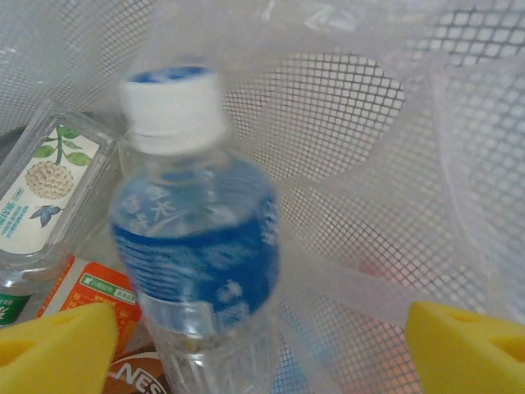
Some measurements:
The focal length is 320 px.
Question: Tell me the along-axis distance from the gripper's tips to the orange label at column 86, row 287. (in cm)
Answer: 8.0 centimetres

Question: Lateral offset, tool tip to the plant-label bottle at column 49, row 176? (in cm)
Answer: 13.1 centimetres to the left

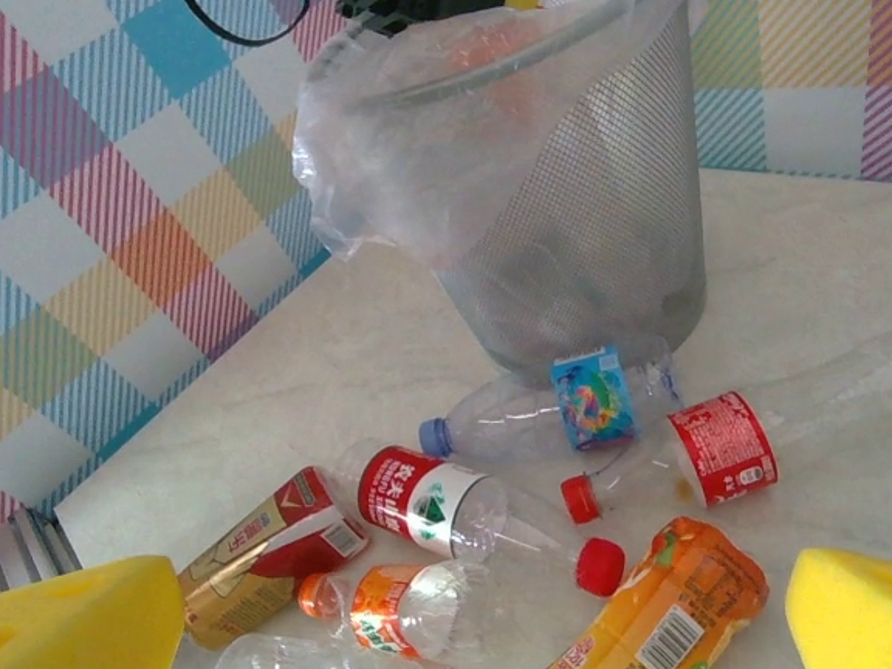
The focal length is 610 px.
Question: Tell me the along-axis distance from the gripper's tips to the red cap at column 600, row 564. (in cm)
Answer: 19.7 centimetres

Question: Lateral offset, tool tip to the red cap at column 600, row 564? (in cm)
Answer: 7.2 centimetres to the right

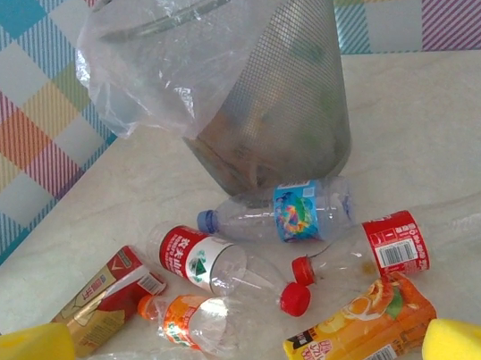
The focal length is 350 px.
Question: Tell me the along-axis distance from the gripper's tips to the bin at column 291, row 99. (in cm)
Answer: 30.0 centimetres

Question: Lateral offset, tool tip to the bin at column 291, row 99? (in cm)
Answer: 4.7 centimetres to the right

